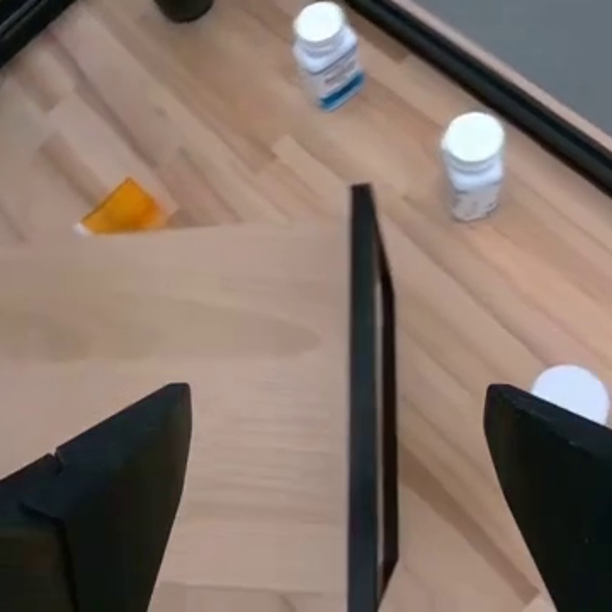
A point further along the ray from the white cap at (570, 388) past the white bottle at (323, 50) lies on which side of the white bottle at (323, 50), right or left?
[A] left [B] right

[A] left

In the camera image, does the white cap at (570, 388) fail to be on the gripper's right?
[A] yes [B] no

[B] no

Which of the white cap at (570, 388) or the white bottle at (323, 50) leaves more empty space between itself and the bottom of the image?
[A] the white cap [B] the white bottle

[B] the white bottle

